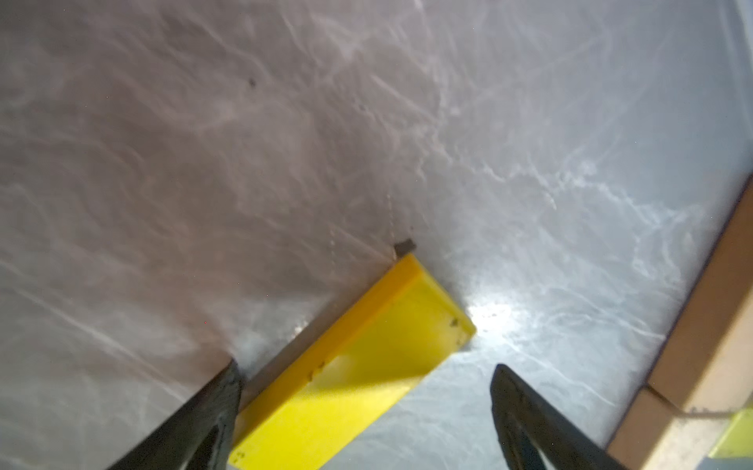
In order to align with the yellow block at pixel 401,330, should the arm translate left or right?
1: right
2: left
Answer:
1
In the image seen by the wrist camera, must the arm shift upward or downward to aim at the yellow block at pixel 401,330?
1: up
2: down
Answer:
1
